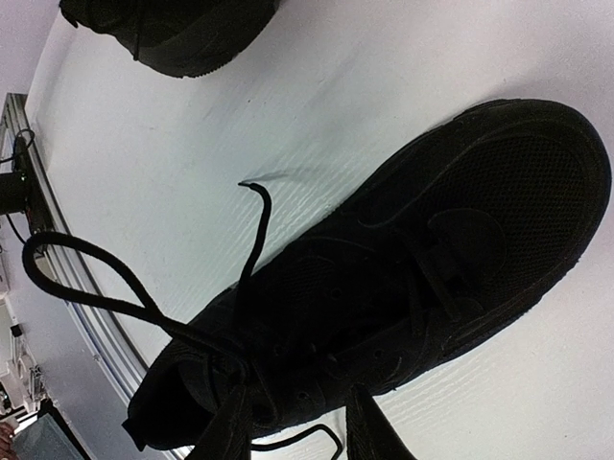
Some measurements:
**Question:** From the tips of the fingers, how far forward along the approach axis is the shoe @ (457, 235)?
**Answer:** 0.028 metres

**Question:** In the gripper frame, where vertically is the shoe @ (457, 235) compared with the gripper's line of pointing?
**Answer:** 0.041 metres up

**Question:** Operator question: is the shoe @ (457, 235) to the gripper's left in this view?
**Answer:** nope

